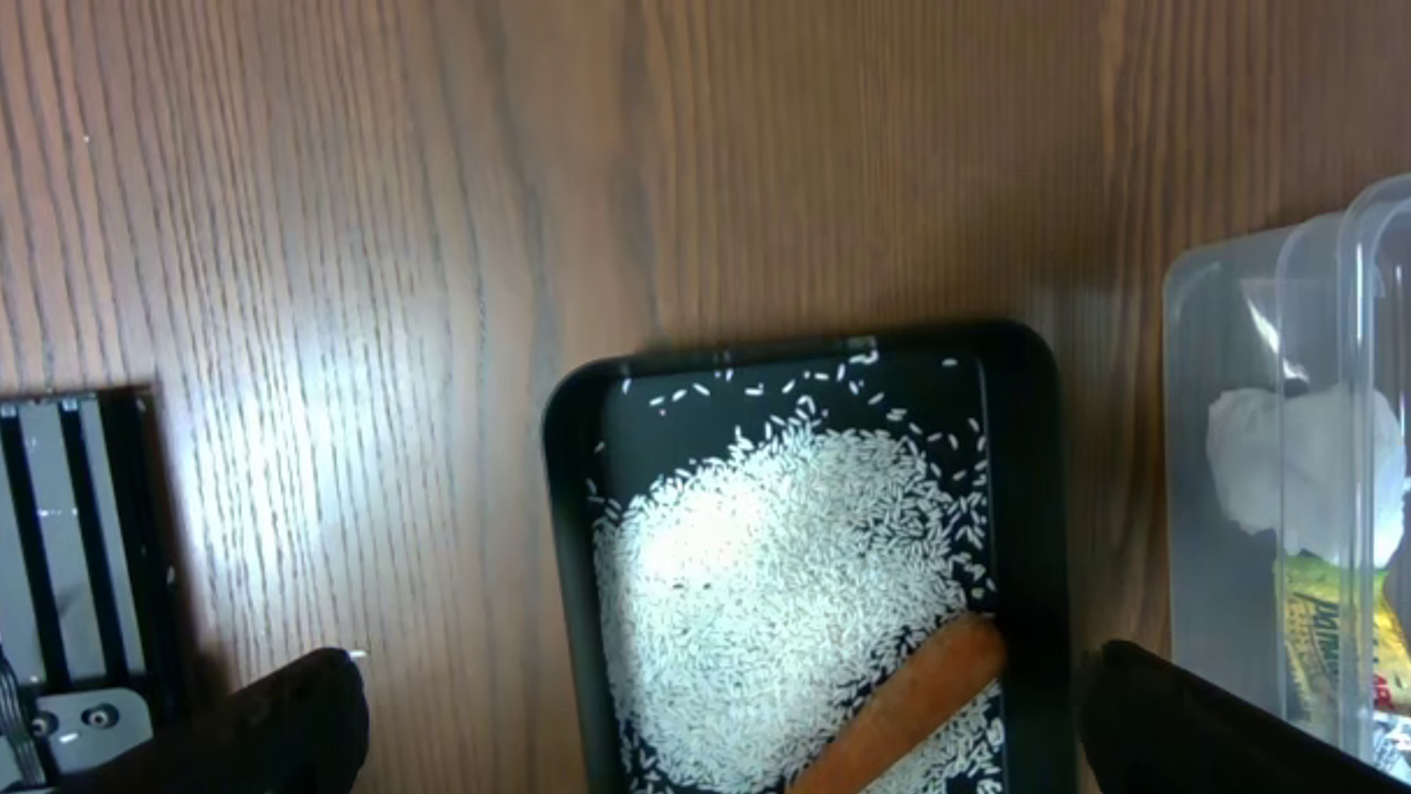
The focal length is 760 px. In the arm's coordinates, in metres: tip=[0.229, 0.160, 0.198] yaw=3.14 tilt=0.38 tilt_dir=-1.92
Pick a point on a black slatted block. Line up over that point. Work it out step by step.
Black slatted block: pixel (59, 581)
Where the gripper would land: (644, 450)
Offset right in the image ≈ -0.207 m
Offset up in the image ≈ -0.042 m
Image right, in the arm's axes = (cos(yaw), sin(yaw)) = (cos(3.14), sin(3.14)) = (-1.000, 0.002)
Image up, in the arm's axes = (-sin(yaw), cos(yaw)) = (-0.002, -1.000)
Move = offset right × image right + offset up × image up = -0.207 × (-1.000, 0.002) + (-0.042) × (-0.002, -1.000) = (0.207, 0.042) m
Target = tip + move = (0.229, 0.160) + (0.207, 0.042) = (0.436, 0.202) m
Distance to move = √(0.207² + 0.042²) = 0.211 m
Lined up before the move (within 0.02 m)? 0.211 ≥ 0.02, so no
